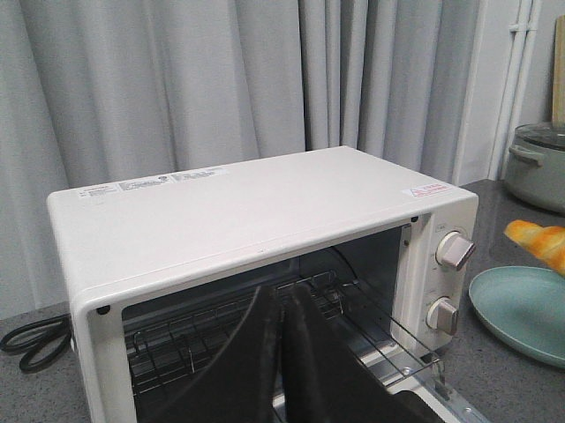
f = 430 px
greater camera distance (the bread at pixel 538,244, the grey-green pot at pixel 538,173): grey-green pot
the surface at 215,249 camera distance (m): 0.308
real distance the bread at pixel 538,244 to the plate at pixel 522,314 (m): 0.158
depth to the oven at pixel 239,220 (m): 0.354
the plate at pixel 522,314 depth from viewpoint (m): 0.545
distance from camera to the surface at 448,32 (m): 0.827
the surface at 528,121 depth (m): 1.037
farther-by the surface at 205,334 vs the surface at 441,395 (m): 0.093
